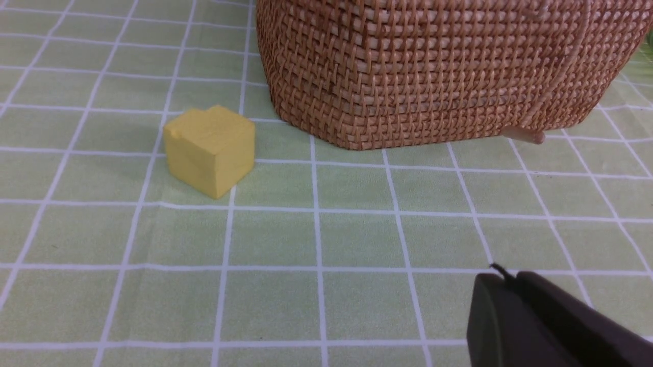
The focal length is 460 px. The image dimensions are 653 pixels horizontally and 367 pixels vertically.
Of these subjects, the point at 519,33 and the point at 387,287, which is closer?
the point at 387,287

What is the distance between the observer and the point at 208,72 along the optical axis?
0.327 metres

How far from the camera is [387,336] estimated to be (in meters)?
0.215

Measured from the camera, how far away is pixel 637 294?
258 millimetres

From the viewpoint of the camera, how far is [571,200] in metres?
0.304

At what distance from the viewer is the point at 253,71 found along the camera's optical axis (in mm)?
336

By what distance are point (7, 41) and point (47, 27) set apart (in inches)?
1.18

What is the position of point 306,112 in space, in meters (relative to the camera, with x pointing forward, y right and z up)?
(0.291, -0.015, 0.048)

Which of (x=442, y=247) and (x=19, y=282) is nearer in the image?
(x=19, y=282)

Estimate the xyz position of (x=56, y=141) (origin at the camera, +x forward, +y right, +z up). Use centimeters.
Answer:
(26.0, -15.4, 2.7)

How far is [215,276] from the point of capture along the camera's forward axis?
8.66 inches

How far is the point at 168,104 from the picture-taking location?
298mm

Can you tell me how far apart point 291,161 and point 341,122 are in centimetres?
3.9

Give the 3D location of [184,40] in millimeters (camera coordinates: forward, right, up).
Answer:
(349, -110, 112)

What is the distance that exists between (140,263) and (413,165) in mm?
172

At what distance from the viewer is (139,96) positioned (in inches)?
11.74

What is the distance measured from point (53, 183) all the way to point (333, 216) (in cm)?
14.7

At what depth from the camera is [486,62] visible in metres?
0.273

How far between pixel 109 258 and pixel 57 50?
0.182 metres

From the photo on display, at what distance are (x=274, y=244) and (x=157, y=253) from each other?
56 mm

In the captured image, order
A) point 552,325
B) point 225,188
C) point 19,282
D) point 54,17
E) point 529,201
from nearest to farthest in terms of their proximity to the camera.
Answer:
point 552,325, point 19,282, point 225,188, point 529,201, point 54,17

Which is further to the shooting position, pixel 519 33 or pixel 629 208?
pixel 629 208

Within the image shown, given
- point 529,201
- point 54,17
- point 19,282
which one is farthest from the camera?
point 54,17
